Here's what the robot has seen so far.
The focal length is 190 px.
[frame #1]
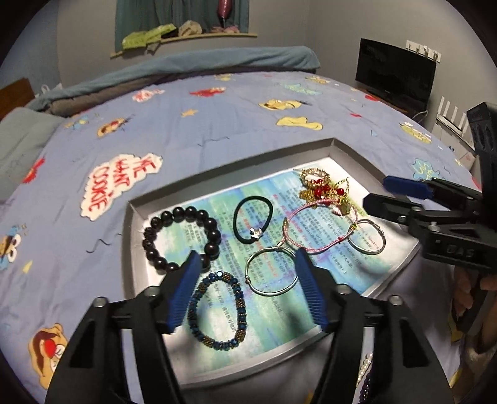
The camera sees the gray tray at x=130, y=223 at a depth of 17.6 centimeters.
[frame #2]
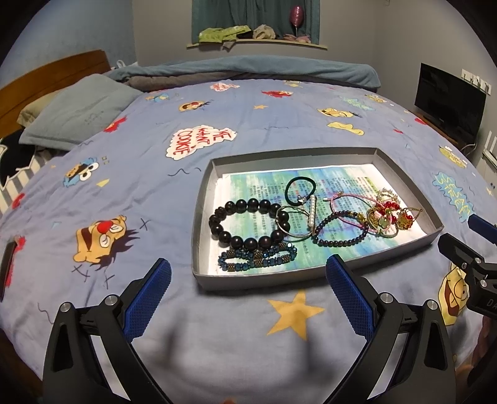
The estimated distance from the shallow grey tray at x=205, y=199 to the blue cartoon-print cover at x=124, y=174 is 21.0 centimeters.
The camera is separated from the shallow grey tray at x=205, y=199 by 23.9 centimeters.
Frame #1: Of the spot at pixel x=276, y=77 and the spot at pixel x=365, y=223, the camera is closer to the spot at pixel x=365, y=223.
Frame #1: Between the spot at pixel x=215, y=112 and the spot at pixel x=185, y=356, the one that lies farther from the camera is the spot at pixel x=215, y=112.
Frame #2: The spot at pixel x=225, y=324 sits 14.4 centimeters from the camera.
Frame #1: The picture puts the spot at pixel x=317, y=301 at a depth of 7.4 centimeters.
